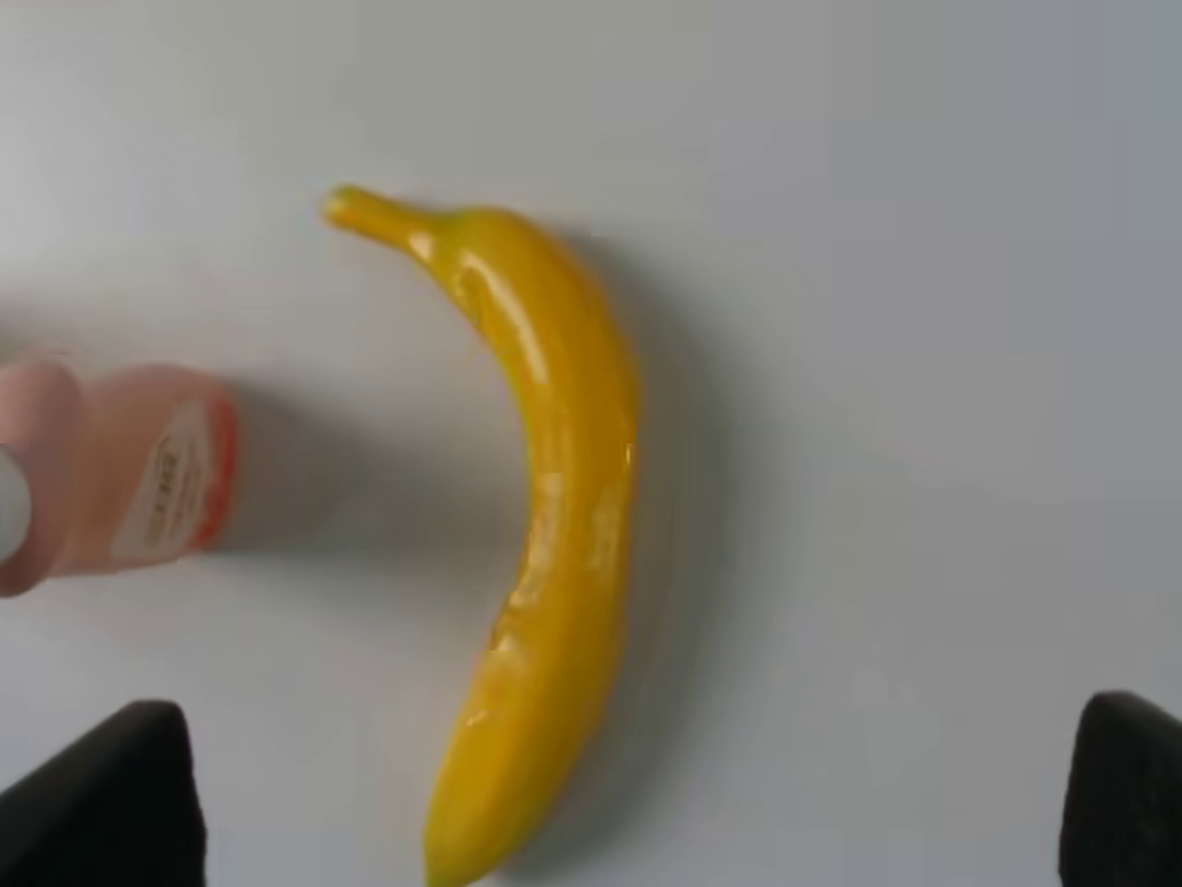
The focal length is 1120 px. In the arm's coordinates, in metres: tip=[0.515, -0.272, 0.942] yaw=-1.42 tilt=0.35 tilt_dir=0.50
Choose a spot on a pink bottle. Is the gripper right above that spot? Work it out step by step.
Pink bottle: at (117, 466)
Going straight down, the gripper lands at: (667, 495)
Error right in the image ~ -0.125 m
Error up in the image ~ 0.013 m
Image right, in the arm's axes = (cos(yaw), sin(yaw)) = (cos(-1.42), sin(-1.42)) = (0.150, -0.989)
Image up, in the arm's axes = (-sin(yaw), cos(yaw)) = (0.989, 0.150)
Move = error right * image right + error up * image up = -0.125 * (0.150, -0.989) + 0.013 * (0.989, 0.150) = (-0.006, 0.126) m
Goal = tip + move = (0.515, -0.272) + (-0.006, 0.126) = (0.509, -0.146) m
Distance to move = sqrt((-0.006)**2 + 0.126**2) = 0.126 m
Lined up (within 0.02 m)? 0.126 >= 0.02, so no
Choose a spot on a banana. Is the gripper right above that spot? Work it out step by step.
Banana: at (527, 296)
Going straight down, the gripper lands at: (667, 495)
Error right in the image ~ -0.038 m
Error up in the image ~ 0.056 m
Image right, in the arm's axes = (cos(yaw), sin(yaw)) = (cos(-1.42), sin(-1.42)) = (0.150, -0.989)
Image up, in the arm's axes = (-sin(yaw), cos(yaw)) = (0.989, 0.150)
Move = error right * image right + error up * image up = -0.038 * (0.150, -0.989) + 0.056 * (0.989, 0.150) = (0.050, 0.046) m
Goal = tip + move = (0.515, -0.272) + (0.050, 0.046) = (0.565, -0.226) m
Distance to move = sqrt(0.050**2 + 0.046**2) = 0.068 m
Lined up (within 0.02 m)? 0.068 >= 0.02, so no
